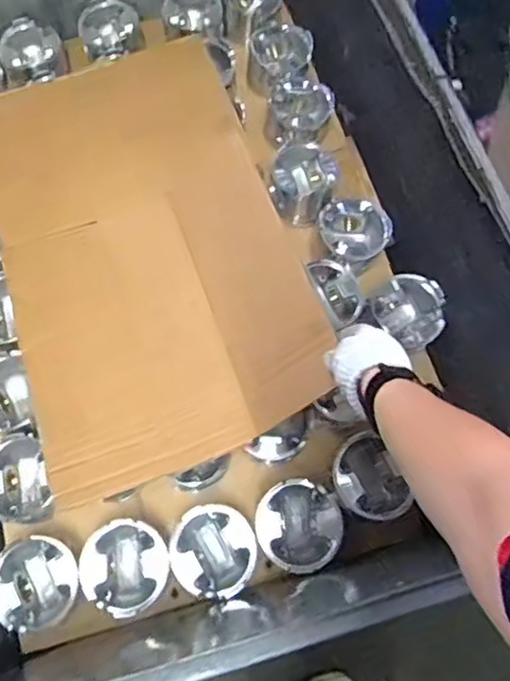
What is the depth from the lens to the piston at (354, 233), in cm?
101.6
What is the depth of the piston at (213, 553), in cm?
84.1
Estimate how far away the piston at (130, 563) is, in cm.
84.3
